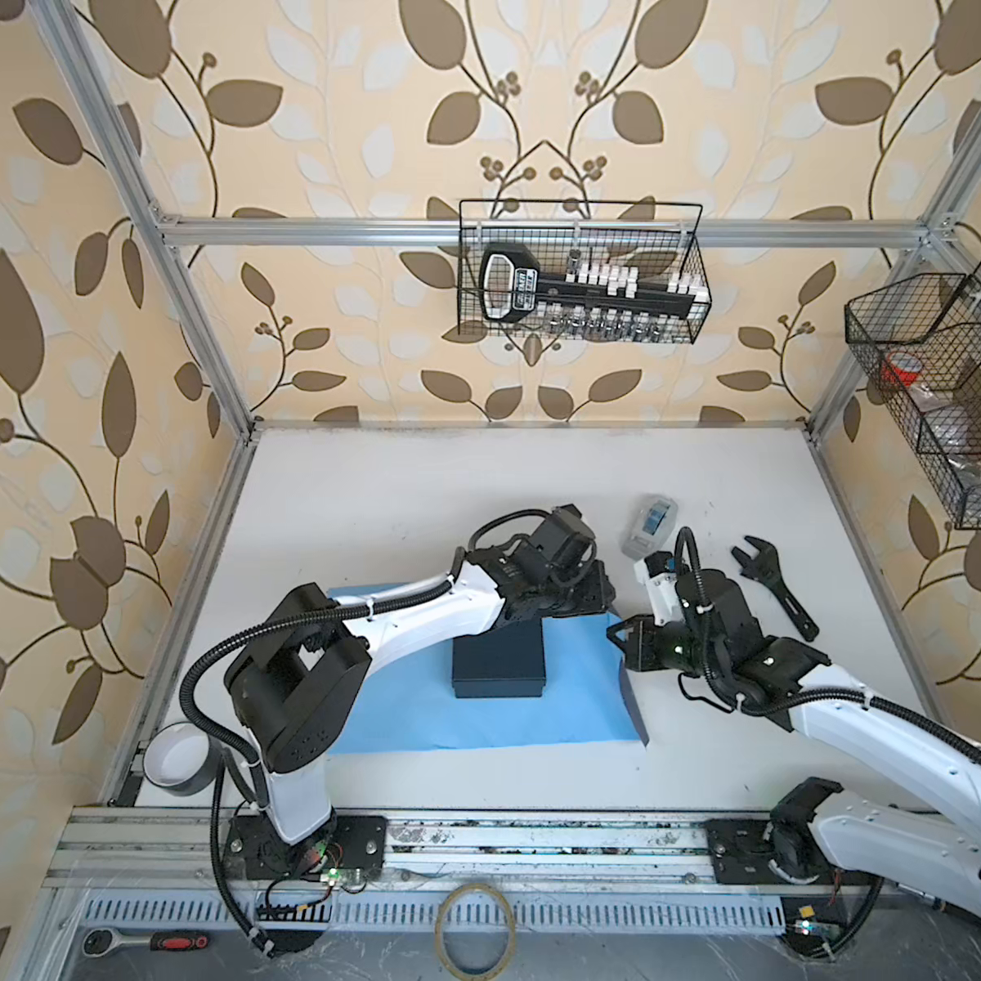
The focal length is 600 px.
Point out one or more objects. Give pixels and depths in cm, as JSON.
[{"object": "dark blue gift box", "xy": [511, 663], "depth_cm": 84.2}, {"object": "grey tape dispenser", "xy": [651, 517], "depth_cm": 102.0}, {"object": "black adjustable wrench", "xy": [764, 566], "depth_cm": 100.4}]
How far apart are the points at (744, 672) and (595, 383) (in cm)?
70.2
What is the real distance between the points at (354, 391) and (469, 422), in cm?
24.0
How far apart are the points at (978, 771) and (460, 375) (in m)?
0.945
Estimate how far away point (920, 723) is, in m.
0.502
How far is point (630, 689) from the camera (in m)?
0.856
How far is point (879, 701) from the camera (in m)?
0.532
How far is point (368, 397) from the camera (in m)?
1.213
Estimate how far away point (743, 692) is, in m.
0.604
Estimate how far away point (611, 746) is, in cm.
84.7
